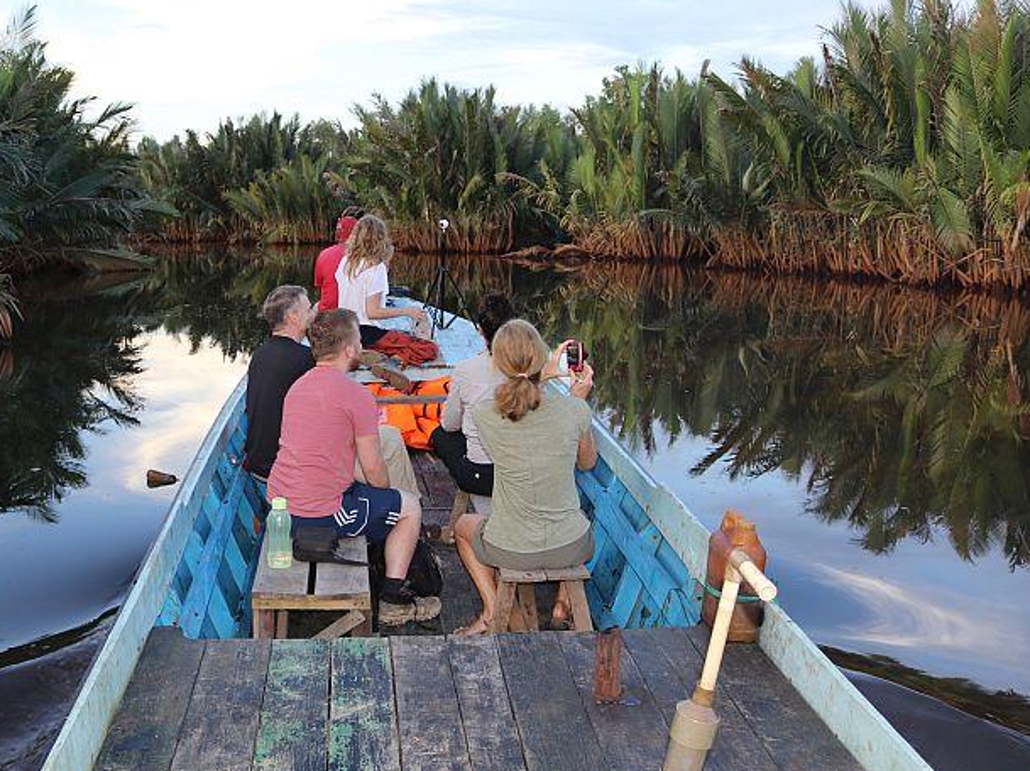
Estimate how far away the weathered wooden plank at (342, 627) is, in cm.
412.9
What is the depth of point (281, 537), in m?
4.223
